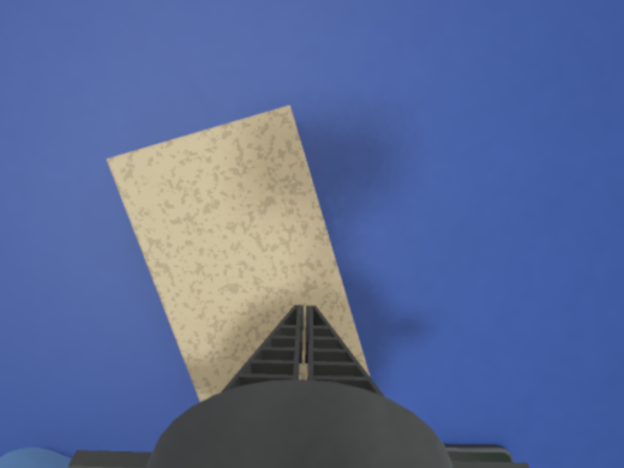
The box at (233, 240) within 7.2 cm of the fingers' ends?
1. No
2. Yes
2.
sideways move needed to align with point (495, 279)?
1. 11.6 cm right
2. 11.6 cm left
1.
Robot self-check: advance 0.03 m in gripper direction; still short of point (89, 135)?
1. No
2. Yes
2.
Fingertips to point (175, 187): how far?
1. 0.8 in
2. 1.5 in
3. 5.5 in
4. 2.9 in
4.
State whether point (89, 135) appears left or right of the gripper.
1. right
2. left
2.
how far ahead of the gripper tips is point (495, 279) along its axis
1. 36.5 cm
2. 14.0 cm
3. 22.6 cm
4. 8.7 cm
4.
